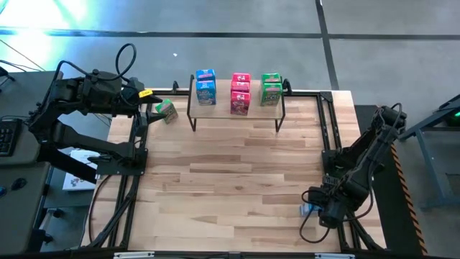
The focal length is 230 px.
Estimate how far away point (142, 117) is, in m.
0.609
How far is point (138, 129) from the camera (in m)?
0.603
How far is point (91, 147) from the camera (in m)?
0.797
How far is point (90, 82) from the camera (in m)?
0.508
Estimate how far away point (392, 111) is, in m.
0.695
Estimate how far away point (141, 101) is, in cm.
70.1
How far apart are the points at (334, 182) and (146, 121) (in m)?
0.673
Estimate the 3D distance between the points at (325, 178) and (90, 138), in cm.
85.3
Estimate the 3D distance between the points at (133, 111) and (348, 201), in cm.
66.4
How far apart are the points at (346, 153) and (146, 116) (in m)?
0.731
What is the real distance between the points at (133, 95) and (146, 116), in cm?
6.6
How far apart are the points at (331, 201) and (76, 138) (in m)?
0.843
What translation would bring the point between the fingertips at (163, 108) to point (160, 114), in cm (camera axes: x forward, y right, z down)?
-3.4, 0.1, 2.2
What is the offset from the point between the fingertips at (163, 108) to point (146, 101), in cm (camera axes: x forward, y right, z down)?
-0.8, -4.8, -2.1
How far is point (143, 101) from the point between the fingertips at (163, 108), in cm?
6.3
